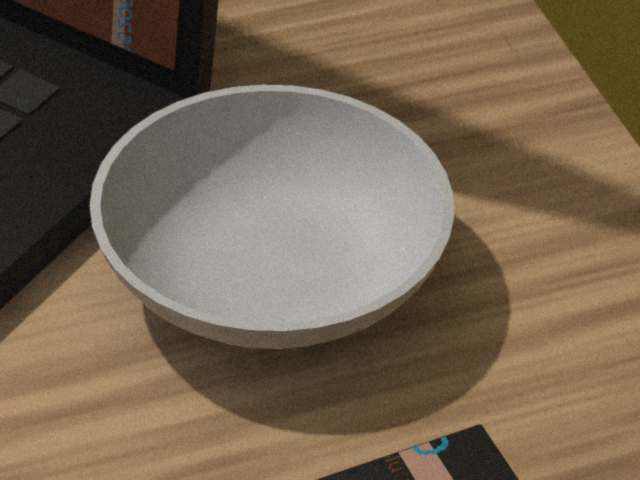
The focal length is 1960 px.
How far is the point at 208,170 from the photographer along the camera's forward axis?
1.971ft

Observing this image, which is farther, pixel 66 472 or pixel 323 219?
pixel 323 219

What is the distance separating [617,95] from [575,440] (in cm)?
14.4

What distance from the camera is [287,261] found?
1.908 ft

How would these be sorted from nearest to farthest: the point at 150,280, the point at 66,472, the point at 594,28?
1. the point at 66,472
2. the point at 150,280
3. the point at 594,28

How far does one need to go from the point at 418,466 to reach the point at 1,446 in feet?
0.386

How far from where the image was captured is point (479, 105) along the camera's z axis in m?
0.643

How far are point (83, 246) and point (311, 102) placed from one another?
82 millimetres

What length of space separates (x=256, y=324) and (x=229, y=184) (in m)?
0.084

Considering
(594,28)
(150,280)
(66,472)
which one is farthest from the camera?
(594,28)

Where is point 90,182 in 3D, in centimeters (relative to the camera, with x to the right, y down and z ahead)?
(-6.9, -1.7, 59.2)

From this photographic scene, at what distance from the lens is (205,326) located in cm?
53.1

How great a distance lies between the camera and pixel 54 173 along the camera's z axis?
1.951 ft

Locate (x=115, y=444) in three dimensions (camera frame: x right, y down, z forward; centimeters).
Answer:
(-5.6, 5.6, 53.4)

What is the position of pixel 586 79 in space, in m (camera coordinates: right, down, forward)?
(0.089, -0.054, 0.654)

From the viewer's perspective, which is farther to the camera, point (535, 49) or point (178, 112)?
point (535, 49)

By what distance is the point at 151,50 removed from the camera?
62.0cm

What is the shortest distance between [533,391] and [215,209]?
115 millimetres

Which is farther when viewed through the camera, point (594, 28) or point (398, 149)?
point (594, 28)

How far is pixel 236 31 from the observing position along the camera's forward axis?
2.192 feet

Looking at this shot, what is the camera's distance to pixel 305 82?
64.9cm

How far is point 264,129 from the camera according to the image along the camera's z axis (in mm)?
605

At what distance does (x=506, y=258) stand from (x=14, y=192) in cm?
14.9
